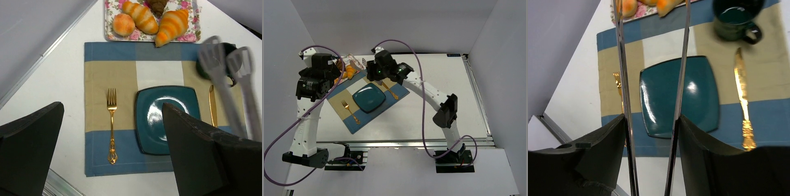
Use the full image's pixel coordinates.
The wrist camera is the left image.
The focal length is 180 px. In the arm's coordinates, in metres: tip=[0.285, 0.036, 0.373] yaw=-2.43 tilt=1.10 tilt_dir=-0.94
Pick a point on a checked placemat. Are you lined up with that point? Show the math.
Checked placemat: pixel (107, 71)
Where the gripper would land if it went straight down: (98, 120)
Error right in the image ≈ 0.023 m
Error up in the image ≈ 0.139 m
Image right, in the arm's axes = (cos(yaw), sin(yaw)) = (cos(-2.43), sin(-2.43)) = (-0.757, -0.653)
Image up, in the arm's axes = (-sin(yaw), cos(yaw)) = (0.653, -0.757)
Move = error right × image right + error up × image up = 0.023 × (-0.757, -0.653) + 0.139 × (0.653, -0.757) = (0.073, -0.120) m
New position = tip + move = (0.285, 0.036) + (0.073, -0.120) = (0.358, -0.084) m
Distance to move = √(0.073² + (-0.120)²) = 0.140 m
Lined up (within 0.02 m)? 0.140 ≥ 0.02, so no
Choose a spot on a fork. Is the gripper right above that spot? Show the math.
Fork: pixel (111, 126)
Where the gripper would land if it went straight down: (98, 120)
Error right in the image ≈ 0.037 m
Error up in the image ≈ -0.016 m
Image right, in the arm's axes = (cos(yaw), sin(yaw)) = (cos(-2.43), sin(-2.43)) = (-0.757, -0.653)
Image up, in the arm's axes = (-sin(yaw), cos(yaw)) = (0.653, -0.757)
Move = error right × image right + error up × image up = 0.037 × (-0.757, -0.653) + (-0.016) × (0.653, -0.757) = (-0.038, -0.012) m
New position = tip + move = (0.285, 0.036) + (-0.038, -0.012) = (0.247, 0.024) m
Distance to move = √((-0.038)² + (-0.012)²) = 0.040 m
Lined up (within 0.02 m)? 0.040 ≥ 0.02, so no
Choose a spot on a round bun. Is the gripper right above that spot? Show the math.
Round bun: pixel (124, 24)
Where the gripper would land if it went straight down: (98, 120)
Error right in the image ≈ 0.065 m
Error up in the image ≈ 0.266 m
Image right, in the arm's axes = (cos(yaw), sin(yaw)) = (cos(-2.43), sin(-2.43)) = (-0.757, -0.653)
Image up, in the arm's axes = (-sin(yaw), cos(yaw)) = (0.653, -0.757)
Move = error right × image right + error up × image up = 0.065 × (-0.757, -0.653) + 0.266 × (0.653, -0.757) = (0.124, -0.244) m
New position = tip + move = (0.285, 0.036) + (0.124, -0.244) = (0.409, -0.208) m
Distance to move = √(0.124² + (-0.244)²) = 0.274 m
Lined up (within 0.02 m)? 0.274 ≥ 0.02, so no
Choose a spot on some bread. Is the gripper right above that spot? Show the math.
Bread: pixel (173, 26)
Where the gripper would land if it went straight down: (98, 120)
Error right in the image ≈ 0.203 m
Error up in the image ≈ 0.261 m
Image right, in the arm's axes = (cos(yaw), sin(yaw)) = (cos(-2.43), sin(-2.43)) = (-0.757, -0.653)
Image up, in the arm's axes = (-sin(yaw), cos(yaw)) = (0.653, -0.757)
Move = error right × image right + error up × image up = 0.203 × (-0.757, -0.653) + 0.261 × (0.653, -0.757) = (0.017, -0.330) m
New position = tip + move = (0.285, 0.036) + (0.017, -0.330) = (0.302, -0.294) m
Distance to move = √(0.017² + (-0.330)²) = 0.330 m
Lined up (within 0.02 m)? 0.330 ≥ 0.02, so no
